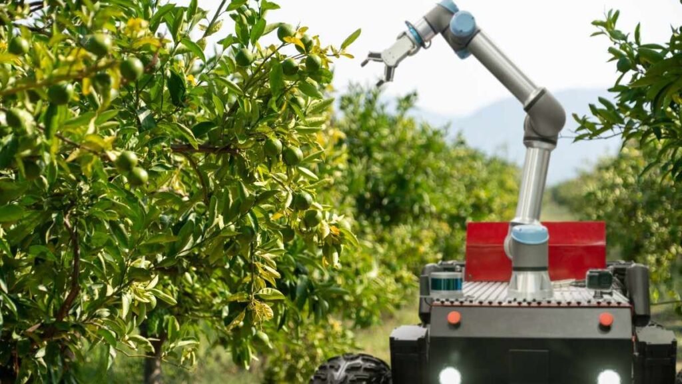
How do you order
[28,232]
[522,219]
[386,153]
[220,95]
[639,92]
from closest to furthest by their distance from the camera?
[28,232]
[220,95]
[639,92]
[522,219]
[386,153]

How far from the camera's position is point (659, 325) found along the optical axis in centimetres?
430

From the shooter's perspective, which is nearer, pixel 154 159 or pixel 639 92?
pixel 154 159

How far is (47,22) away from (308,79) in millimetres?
911

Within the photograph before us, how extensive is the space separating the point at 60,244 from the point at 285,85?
2.66ft

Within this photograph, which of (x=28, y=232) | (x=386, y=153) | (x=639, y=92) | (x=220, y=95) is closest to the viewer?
(x=28, y=232)

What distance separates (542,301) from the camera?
3.92 meters

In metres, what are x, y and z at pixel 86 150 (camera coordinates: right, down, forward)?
(-0.57, -0.09, 1.95)

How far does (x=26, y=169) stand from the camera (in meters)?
1.93

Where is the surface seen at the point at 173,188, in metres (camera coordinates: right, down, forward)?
(-0.68, -0.01, 3.52)

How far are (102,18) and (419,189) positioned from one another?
831 cm

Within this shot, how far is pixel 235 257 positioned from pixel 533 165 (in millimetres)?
2520

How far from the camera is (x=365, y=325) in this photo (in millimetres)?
7430

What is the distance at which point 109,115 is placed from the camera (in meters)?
2.01

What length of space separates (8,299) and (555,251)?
351 centimetres

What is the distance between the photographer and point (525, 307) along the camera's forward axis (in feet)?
12.6

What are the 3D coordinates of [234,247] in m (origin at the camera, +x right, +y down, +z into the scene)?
(-0.32, 0.17, 2.60)

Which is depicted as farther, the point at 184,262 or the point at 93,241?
the point at 184,262

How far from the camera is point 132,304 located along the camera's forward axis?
105 inches

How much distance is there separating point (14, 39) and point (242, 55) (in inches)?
31.2

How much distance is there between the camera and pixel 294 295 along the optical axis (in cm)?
391

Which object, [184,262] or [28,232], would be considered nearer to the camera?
[28,232]

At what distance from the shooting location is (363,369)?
4.42m
